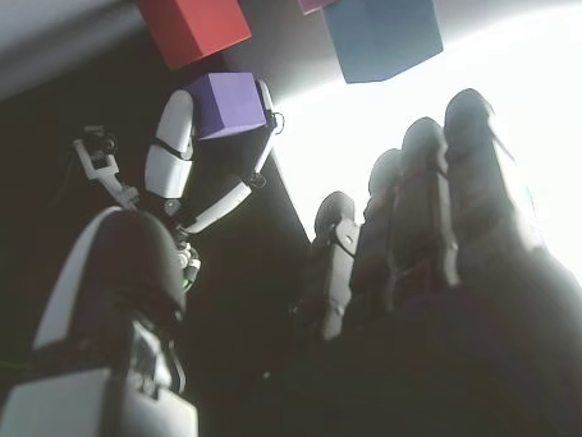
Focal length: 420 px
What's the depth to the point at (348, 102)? 59.0 centimetres
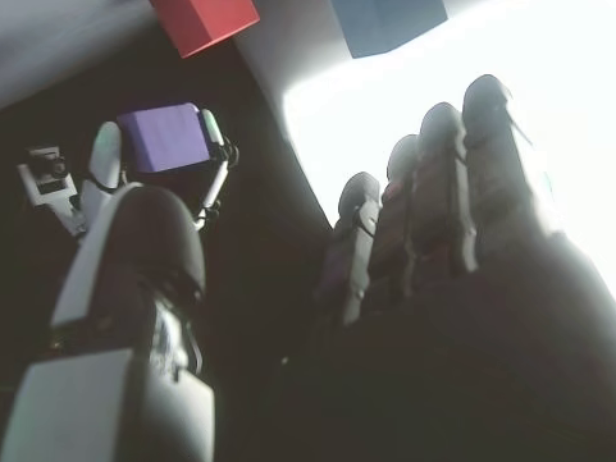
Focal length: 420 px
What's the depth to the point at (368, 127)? 61.0 centimetres
